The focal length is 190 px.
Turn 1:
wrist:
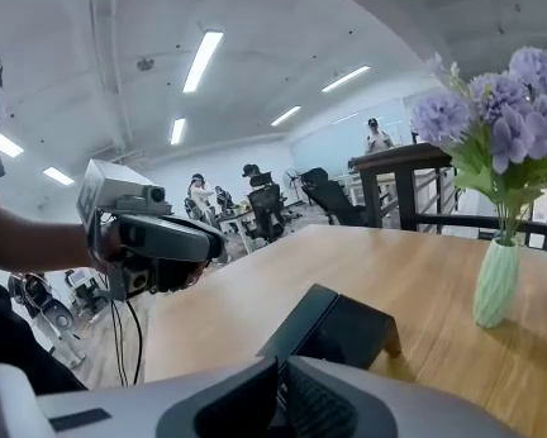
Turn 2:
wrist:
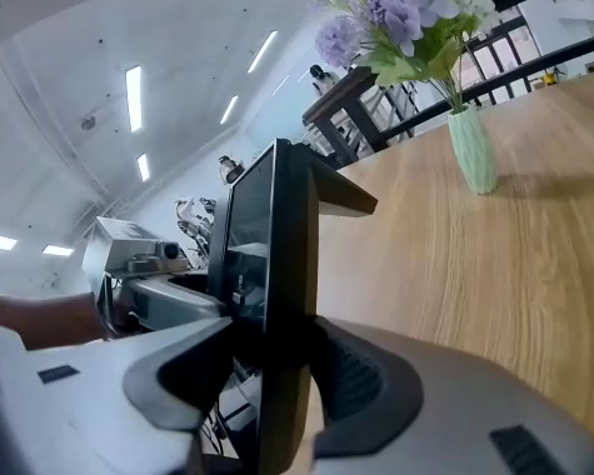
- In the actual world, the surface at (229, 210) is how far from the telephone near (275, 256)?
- Close to 5.7 cm.
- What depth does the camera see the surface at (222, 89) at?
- It's 383.5 cm away.
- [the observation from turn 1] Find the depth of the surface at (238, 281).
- Somewhere near 57.3 cm.
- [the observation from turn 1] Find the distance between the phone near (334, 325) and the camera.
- Somewhere near 17.7 cm.
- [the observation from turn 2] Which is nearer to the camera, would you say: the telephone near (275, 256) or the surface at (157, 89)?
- The telephone near (275, 256) is closer.
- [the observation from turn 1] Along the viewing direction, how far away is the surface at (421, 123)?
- Estimated at 12.0 cm.
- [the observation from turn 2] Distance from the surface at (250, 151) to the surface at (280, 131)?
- Around 117.6 cm, point to point.
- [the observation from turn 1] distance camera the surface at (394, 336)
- I'd estimate 15.7 cm.
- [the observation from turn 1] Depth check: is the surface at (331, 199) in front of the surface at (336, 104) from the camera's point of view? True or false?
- true
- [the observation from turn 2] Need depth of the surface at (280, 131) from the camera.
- Maybe 518.7 cm.
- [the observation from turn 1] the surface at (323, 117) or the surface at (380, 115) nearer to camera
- Should be the surface at (380, 115).
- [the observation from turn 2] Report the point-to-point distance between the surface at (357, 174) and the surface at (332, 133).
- 24.1 cm or so.
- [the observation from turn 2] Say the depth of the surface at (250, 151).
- Approximately 563.0 cm.
